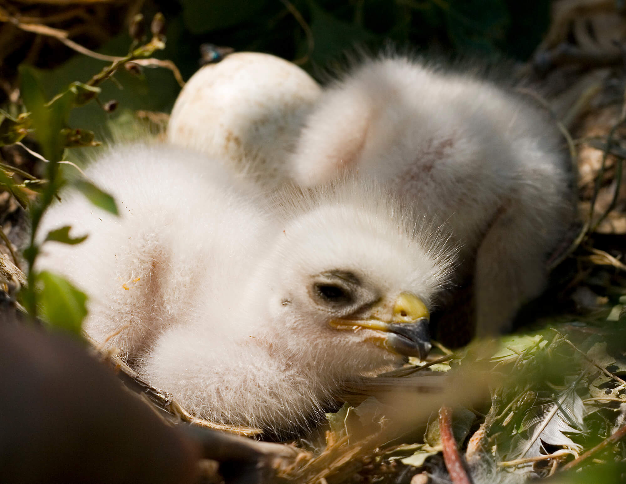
the speckled eggshell @ (x=245, y=113)_width (inches): 1.7
depth to the speckled eggshell @ (x=245, y=113) (inches): 9.8
